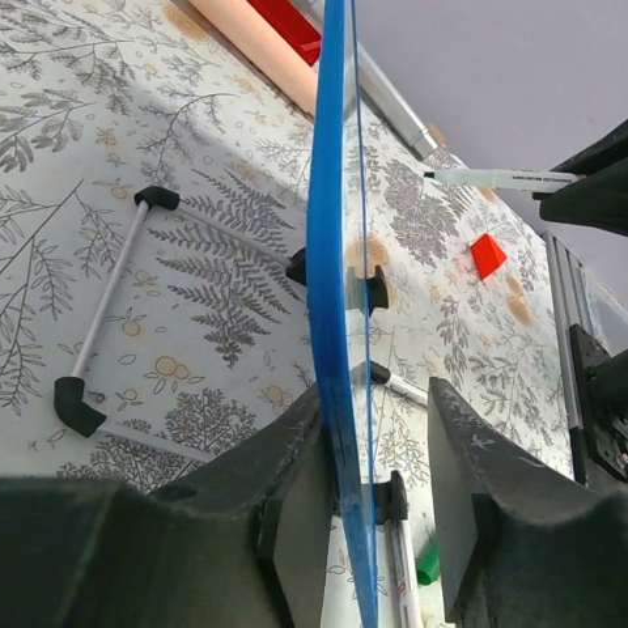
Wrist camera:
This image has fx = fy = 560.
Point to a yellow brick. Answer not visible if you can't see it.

not visible

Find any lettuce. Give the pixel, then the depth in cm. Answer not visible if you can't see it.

not visible

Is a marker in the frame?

Yes

